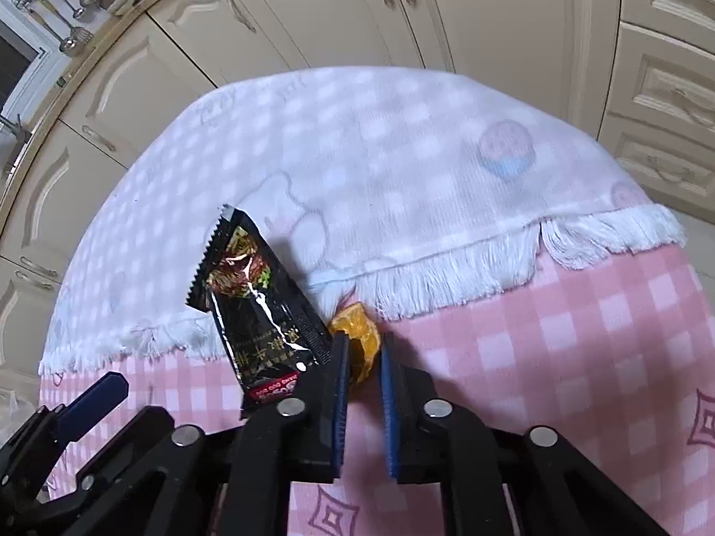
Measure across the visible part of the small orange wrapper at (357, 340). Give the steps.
True span ≈ 2.7 cm
Opposite edges: (344, 308), (371, 371)
Span in pixels = √((371 - 344)² + (371 - 308)²) = 69 px
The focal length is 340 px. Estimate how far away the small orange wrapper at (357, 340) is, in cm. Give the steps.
Depth = focal length · true span / span in pixels = 340 · 2.7 / 69 = 13.3 cm
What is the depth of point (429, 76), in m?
0.17
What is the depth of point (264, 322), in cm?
13.4
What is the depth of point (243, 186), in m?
0.19
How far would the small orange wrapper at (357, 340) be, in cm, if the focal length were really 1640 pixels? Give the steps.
Depth = focal length · true span / span in pixels = 1640 · 2.7 / 69 = 64.2 cm
